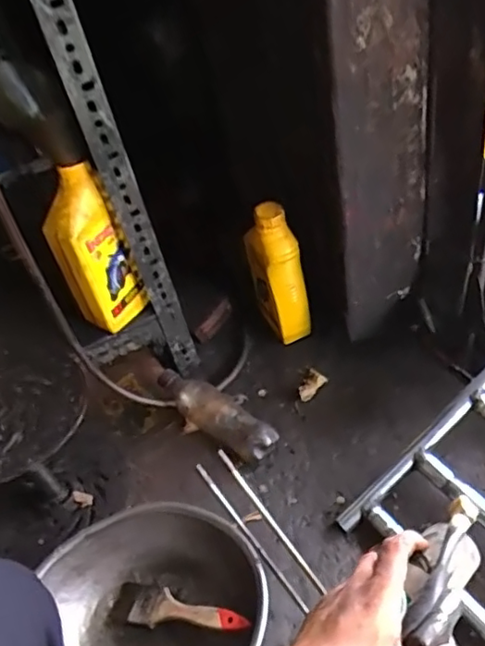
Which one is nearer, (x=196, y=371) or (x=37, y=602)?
(x=37, y=602)

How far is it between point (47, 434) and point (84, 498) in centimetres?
20.4

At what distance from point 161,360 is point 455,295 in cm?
49.3

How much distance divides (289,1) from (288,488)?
699 mm

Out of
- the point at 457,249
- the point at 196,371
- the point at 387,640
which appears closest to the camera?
the point at 387,640

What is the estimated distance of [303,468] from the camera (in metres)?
0.837

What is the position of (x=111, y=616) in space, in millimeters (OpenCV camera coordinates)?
(-160, 361, 712)

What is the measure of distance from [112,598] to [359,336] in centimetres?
52.0

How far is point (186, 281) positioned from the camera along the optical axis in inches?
60.93

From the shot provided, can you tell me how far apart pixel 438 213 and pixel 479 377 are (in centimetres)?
22.5

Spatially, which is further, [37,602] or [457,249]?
[457,249]

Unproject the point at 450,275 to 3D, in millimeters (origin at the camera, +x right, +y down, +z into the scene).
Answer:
(299, -66, 852)

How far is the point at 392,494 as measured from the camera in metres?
0.754

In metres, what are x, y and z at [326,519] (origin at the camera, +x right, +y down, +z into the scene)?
(0.112, 0.266, 0.771)

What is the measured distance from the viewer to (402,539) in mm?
405

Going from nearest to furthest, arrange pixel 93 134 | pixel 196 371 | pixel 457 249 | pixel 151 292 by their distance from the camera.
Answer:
1. pixel 93 134
2. pixel 457 249
3. pixel 151 292
4. pixel 196 371

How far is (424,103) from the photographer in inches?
28.11

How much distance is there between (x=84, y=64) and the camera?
70.2cm

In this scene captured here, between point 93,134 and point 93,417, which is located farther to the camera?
point 93,417

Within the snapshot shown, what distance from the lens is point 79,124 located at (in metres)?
0.724

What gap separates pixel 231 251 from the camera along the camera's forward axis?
149.5 cm

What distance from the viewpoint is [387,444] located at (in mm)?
842

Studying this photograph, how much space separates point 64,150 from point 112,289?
179 millimetres
